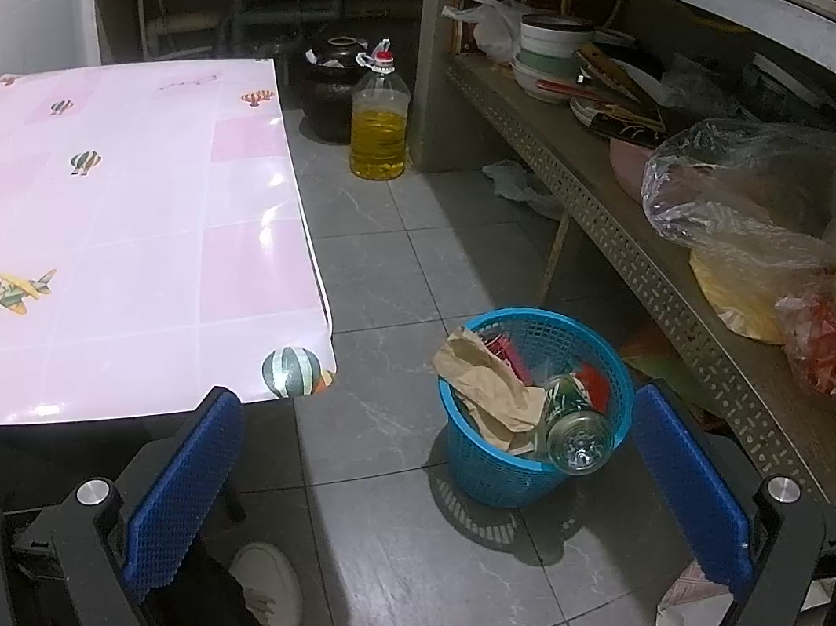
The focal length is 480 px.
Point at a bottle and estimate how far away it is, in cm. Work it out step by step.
Location: (381, 98)
Opposite edges: (352, 108), (407, 111)
Size in the image = √((407 − 352)² + (111 − 108)²) = 55 px
True size ≈ 15.0 cm
Depth = focal length × true size ÷ size in the image = 480 × 15.0 ÷ 55 = 130.9 cm
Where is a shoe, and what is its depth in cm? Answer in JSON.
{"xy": [267, 576], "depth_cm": 47.9}
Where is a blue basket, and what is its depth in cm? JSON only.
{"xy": [494, 477], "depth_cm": 56.0}
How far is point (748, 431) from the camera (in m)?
0.392
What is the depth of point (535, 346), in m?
0.692
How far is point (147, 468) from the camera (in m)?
0.073
